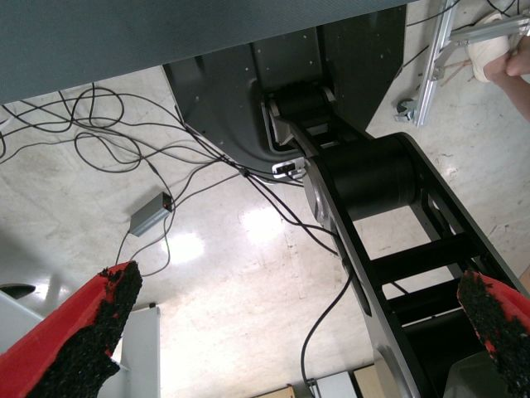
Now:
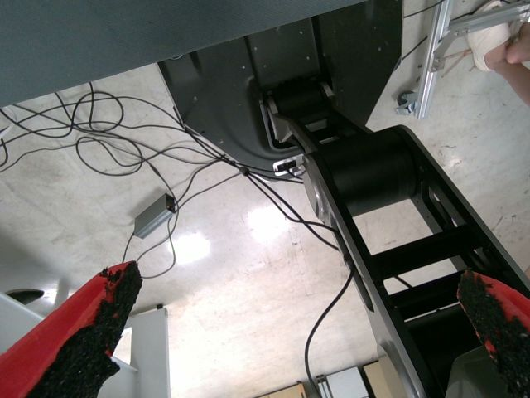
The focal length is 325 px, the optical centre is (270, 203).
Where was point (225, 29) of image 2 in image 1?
[241, 32]
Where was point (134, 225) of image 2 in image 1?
[130, 222]
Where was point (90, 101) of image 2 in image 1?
[91, 97]
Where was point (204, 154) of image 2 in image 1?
[203, 154]
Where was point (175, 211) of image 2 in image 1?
[171, 209]
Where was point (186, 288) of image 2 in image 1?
[180, 288]
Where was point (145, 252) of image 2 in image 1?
[140, 250]
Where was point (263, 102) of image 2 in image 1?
[265, 104]
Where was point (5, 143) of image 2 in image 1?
[3, 135]
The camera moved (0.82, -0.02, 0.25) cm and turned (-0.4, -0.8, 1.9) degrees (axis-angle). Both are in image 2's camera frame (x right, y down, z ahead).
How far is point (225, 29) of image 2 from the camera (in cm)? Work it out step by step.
Match in image 1: (241, 32)
Lens distortion: small
Without the rotation = (241, 32) rotated by (0.4, 0.8, -1.9) degrees = (240, 30)
Parallax in x = 240 - 225 = 15 px
Pixels from centre = 240 - 270 = -30 px
Depth = (focal length * move right - pixels from centre * move ahead) / parallax = (325 * 0.82 - (-30) * 0.25) / 15 = (266.5 - (-7.5)) / 15 = 274 / 15 = 18.3 cm
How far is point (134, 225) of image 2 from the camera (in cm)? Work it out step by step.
Match in image 1: (130, 222)
Lens distortion: small
Without the rotation = (130, 222) rotated by (0.4, 0.8, -1.9) degrees = (136, 224)
Parallax in x = 136 - 134 = 2 px, too small to triangulate
Depth by eye ≈ 144.4 cm
